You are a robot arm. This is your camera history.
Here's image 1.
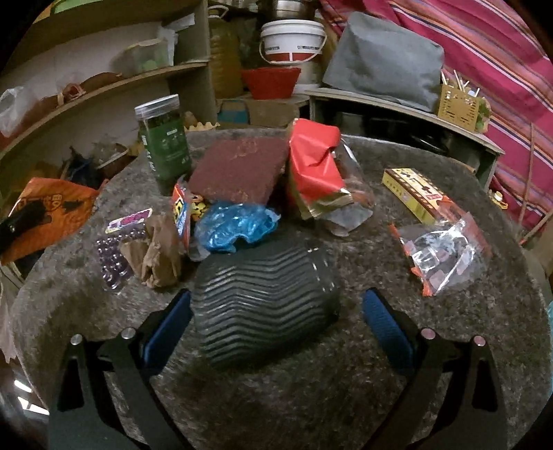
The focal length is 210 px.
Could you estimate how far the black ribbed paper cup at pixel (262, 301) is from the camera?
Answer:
The camera is 9.7 cm from the black ribbed paper cup at pixel (262, 301).
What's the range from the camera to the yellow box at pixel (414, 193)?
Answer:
20.4 cm from the camera.
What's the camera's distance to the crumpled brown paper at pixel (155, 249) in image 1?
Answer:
It's roughly 13.5 cm from the lens.
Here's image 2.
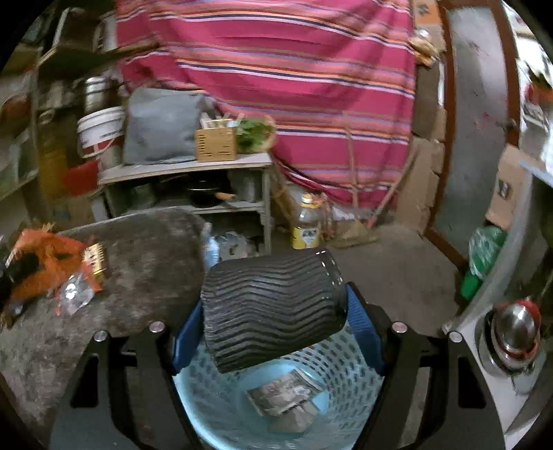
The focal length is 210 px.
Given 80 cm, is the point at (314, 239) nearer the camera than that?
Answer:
No
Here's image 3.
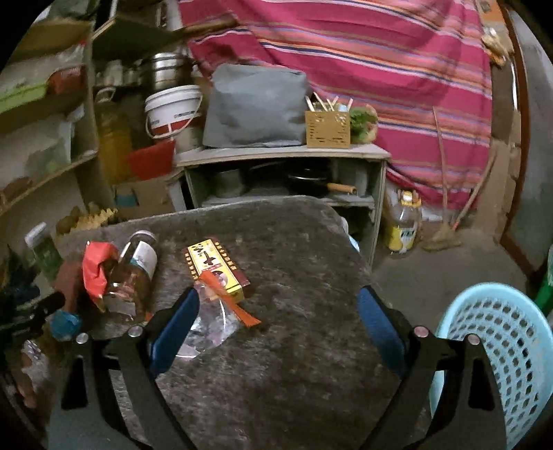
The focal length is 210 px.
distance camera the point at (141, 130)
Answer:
86.7 cm or so.
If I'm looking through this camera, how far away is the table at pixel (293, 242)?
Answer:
31.0 cm or so.
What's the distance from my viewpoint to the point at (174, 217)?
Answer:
Somewhere near 41.3 cm.
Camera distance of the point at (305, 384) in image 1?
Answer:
Estimated at 9.9 cm.
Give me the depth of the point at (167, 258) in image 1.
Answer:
Depth: 13.9 cm.
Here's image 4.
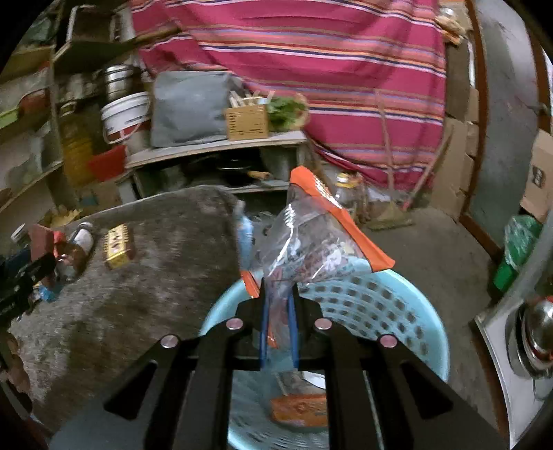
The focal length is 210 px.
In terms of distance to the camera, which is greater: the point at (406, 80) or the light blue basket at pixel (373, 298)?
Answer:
The point at (406, 80).
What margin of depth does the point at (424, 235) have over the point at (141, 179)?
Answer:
The point at (424, 235) is farther by 23.7 cm.
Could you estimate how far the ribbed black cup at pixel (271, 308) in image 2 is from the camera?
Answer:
The camera is 9.2 cm from the ribbed black cup at pixel (271, 308) in image 2.
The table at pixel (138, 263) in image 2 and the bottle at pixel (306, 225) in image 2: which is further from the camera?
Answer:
It would be the bottle.
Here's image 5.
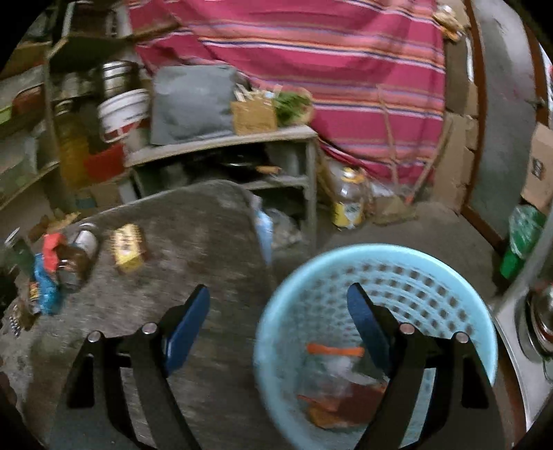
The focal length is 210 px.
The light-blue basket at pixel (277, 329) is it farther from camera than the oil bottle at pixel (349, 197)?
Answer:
No
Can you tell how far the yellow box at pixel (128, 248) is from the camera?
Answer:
It's 26.9 cm away.
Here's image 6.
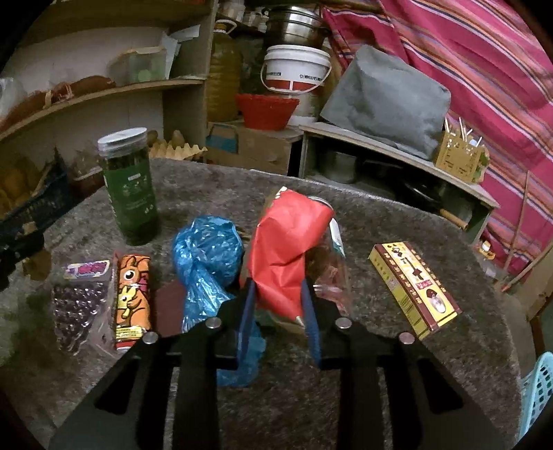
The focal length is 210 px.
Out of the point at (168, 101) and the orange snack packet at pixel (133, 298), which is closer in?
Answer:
I'd say the orange snack packet at pixel (133, 298).
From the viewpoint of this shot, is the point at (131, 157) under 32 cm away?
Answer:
Yes
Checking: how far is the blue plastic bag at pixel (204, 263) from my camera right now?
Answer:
The camera is 14.5 cm from the blue plastic bag at pixel (204, 263).
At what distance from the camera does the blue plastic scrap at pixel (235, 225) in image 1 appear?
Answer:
Its depth is about 12.6 cm.
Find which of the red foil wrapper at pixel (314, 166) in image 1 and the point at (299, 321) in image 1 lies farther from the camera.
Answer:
The red foil wrapper at pixel (314, 166) in image 1 is more distant.
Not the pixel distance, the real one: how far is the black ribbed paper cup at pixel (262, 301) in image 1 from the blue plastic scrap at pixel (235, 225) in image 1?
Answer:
Around 5.0 cm, point to point.
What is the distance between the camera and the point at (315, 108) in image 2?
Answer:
It's roughly 105.9 cm from the lens.
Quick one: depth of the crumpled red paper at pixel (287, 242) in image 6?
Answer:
12.7 cm from the camera.
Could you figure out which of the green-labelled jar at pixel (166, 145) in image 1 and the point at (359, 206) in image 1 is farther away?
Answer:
The green-labelled jar at pixel (166, 145) in image 1, it's more distant.
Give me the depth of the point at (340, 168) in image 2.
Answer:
About 123.1 cm.
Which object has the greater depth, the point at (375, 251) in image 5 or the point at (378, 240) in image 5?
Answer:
The point at (378, 240) in image 5, it's more distant.
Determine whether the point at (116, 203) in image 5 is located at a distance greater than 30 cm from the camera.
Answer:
Yes
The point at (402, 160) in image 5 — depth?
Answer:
Roughly 113.0 cm from the viewpoint.
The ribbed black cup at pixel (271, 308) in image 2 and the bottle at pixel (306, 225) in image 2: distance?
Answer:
Roughly 102.1 cm in a straight line.
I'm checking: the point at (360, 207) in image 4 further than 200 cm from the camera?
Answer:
No
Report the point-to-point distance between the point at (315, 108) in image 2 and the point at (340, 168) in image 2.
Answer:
Around 39.2 cm.
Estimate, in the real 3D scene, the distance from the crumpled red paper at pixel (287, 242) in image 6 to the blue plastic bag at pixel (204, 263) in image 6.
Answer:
Estimated: 6.3 cm.
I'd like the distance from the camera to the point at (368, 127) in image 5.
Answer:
The point at (368, 127) in image 5 sits about 104.7 cm away.
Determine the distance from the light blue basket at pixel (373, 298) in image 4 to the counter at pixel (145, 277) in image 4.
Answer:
That's roughly 32.2 cm.
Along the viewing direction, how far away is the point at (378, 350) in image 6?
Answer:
Approximately 6.1 cm.
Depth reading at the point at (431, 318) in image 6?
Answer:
Approximately 14.4 cm.
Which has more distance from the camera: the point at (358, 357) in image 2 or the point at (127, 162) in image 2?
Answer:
The point at (127, 162) in image 2 is further.
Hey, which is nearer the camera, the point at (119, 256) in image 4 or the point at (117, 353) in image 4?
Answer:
The point at (117, 353) in image 4 is in front.
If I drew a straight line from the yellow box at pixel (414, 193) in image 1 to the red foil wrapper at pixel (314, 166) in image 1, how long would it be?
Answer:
Estimated: 13.4 cm.
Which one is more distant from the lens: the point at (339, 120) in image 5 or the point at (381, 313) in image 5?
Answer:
I think the point at (339, 120) in image 5.
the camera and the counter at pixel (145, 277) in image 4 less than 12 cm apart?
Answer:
No
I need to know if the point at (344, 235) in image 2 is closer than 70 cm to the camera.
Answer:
No
